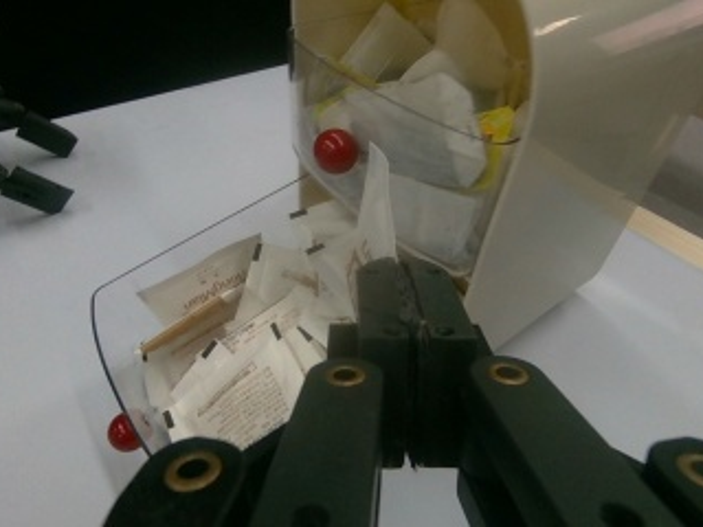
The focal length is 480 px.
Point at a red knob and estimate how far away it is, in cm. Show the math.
Position in the image: (337, 150)
Opposite edges: (315, 150), (359, 150)
Apparent span = 359 - 315 = 44 px
Physical span: about 1.7 cm
Depth = focal length * physical span / apparent span = 480 * 1.7 / 44 = 18.5 cm
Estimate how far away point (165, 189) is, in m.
0.382
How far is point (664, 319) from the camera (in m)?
0.315
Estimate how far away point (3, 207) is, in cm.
35.4
